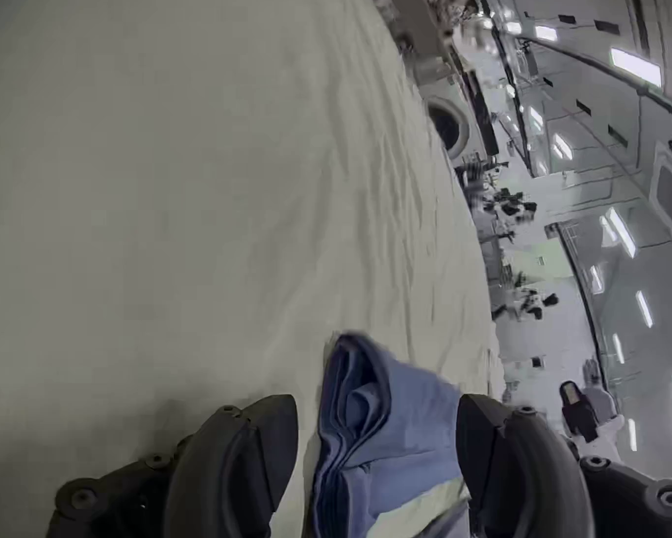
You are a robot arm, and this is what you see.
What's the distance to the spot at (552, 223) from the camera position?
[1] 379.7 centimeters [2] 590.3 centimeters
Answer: 2
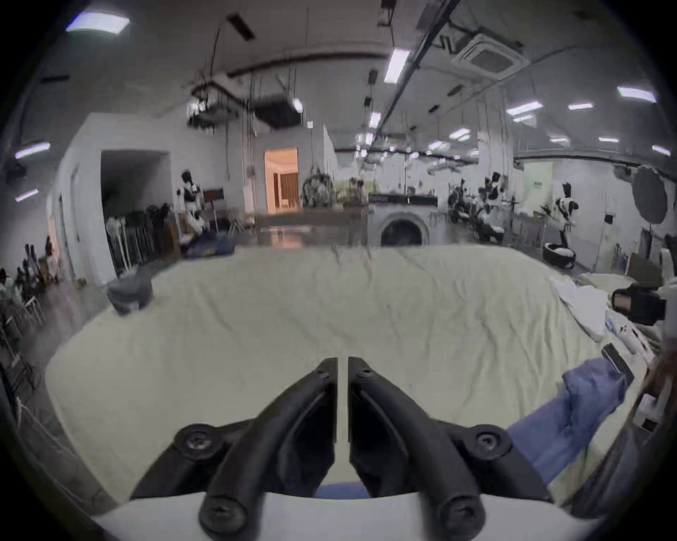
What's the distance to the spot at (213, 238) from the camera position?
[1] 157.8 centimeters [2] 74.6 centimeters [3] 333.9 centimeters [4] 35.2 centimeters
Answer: 3
